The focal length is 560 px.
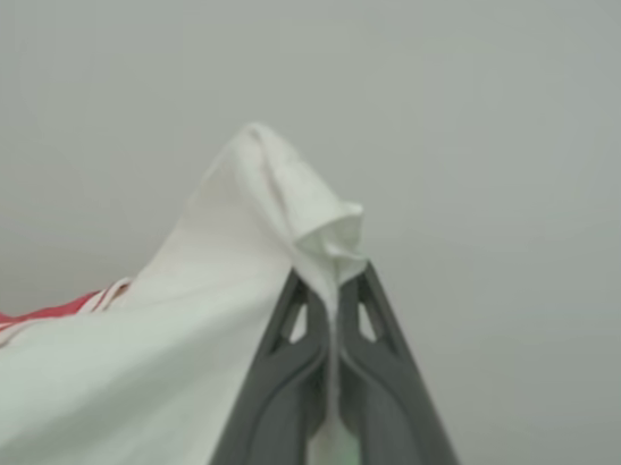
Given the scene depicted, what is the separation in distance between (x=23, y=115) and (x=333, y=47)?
0.219 metres

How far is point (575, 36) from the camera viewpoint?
0.354 meters

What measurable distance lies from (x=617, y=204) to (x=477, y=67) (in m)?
0.146

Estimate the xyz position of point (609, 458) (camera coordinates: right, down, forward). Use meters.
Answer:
(0.266, 0.202, 0.480)

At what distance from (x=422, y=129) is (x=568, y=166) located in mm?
107

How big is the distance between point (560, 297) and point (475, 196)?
11.1 centimetres

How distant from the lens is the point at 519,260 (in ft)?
1.355

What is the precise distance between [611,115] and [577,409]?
250mm

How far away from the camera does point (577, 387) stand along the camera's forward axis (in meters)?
0.453

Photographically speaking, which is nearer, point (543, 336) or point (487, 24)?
point (487, 24)

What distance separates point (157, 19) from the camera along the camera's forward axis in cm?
36.1

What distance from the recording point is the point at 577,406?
0.460 m

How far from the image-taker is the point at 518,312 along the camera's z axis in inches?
16.89

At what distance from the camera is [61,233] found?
0.418 m

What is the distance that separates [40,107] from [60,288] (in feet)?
0.460

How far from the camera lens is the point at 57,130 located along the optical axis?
39.0 centimetres

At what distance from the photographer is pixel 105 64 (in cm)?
37.2

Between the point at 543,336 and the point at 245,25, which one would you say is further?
the point at 543,336

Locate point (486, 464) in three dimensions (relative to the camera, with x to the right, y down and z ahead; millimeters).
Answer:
(157, 208, 486)

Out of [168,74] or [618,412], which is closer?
[168,74]

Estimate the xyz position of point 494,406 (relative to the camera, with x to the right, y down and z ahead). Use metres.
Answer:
(0.155, 0.148, 0.462)
